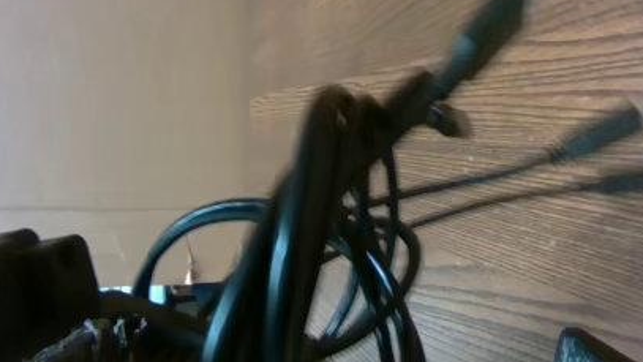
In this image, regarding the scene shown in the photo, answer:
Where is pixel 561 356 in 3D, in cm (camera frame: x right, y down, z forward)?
(4.3, 3.1, 9.0)

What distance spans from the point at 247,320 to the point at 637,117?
0.803 feet

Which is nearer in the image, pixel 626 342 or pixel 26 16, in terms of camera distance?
pixel 626 342

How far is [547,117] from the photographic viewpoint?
32.1 cm

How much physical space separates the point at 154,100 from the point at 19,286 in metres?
0.896

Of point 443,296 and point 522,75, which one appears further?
point 443,296

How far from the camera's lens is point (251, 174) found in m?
1.005

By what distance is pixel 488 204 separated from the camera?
0.373m

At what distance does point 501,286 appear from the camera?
14.23 inches

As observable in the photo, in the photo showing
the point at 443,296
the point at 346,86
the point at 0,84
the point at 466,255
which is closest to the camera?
the point at 466,255

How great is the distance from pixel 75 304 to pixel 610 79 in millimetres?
281

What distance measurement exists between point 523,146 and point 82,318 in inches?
11.20

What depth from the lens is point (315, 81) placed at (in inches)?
27.32

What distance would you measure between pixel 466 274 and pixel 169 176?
740mm

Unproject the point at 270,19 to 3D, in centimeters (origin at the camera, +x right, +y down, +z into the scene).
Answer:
(-8.8, -28.4, 89.7)

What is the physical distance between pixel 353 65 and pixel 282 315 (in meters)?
0.502

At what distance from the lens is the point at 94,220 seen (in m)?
0.961

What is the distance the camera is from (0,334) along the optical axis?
141 mm

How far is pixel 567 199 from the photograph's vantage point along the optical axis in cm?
30.6

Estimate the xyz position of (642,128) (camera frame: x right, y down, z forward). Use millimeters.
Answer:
(170, -28, 260)

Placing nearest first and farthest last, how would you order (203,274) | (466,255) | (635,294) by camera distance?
(635,294) → (466,255) → (203,274)

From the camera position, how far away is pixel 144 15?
982 mm
